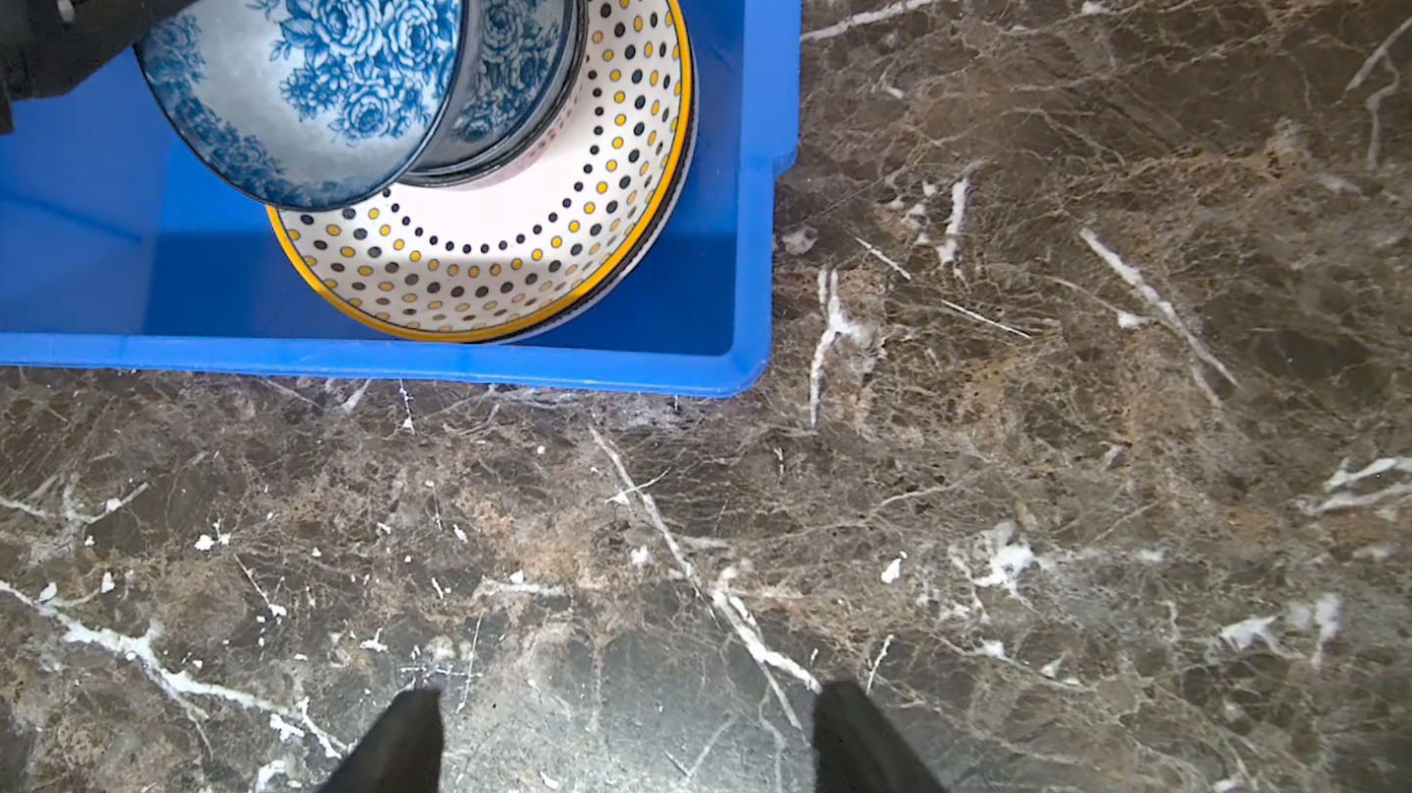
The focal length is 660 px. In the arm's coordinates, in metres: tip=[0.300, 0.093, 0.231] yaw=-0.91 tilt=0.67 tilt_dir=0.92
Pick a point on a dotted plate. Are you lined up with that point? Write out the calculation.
Dotted plate: pixel (502, 259)
Where the gripper would land if lowered straight down: (717, 549)
Error right in the picture ≈ -0.094 m
Error up in the picture ≈ 0.125 m
Picture right, in the arm's axes = (cos(yaw), sin(yaw)) = (cos(-0.91), sin(-0.91)) = (0.614, -0.790)
Picture up, in the arm's axes = (-sin(yaw), cos(yaw)) = (0.790, 0.614)
Move = error right × picture right + error up × picture up = -0.094 × (0.614, -0.790) + 0.125 × (0.790, 0.614) = (0.041, 0.151) m
Target = tip + move = (0.300, 0.093) + (0.041, 0.151) = (0.341, 0.244) m
Distance to move = √(0.041² + 0.151²) = 0.156 m
Lined up (within 0.02 m)? 0.156 ≥ 0.02, so no
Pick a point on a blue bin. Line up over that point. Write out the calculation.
Blue bin: pixel (93, 353)
Where the gripper would land if lowered straight down: (717, 549)
Error right in the picture ≈ -0.244 m
Error up in the picture ≈ 0.078 m
Picture right, in the arm's axes = (cos(yaw), sin(yaw)) = (cos(-0.91), sin(-0.91)) = (0.614, -0.790)
Picture up, in the arm's axes = (-sin(yaw), cos(yaw)) = (0.790, 0.614)
Move = error right × picture right + error up × picture up = -0.244 × (0.614, -0.790) + 0.078 × (0.790, 0.614) = (-0.088, 0.241) m
Target = tip + move = (0.300, 0.093) + (-0.088, 0.241) = (0.212, 0.334) m
Distance to move = √((-0.088)² + 0.241²) = 0.257 m
Lined up already (within 0.02 m)? 0.257 ≥ 0.02, so no
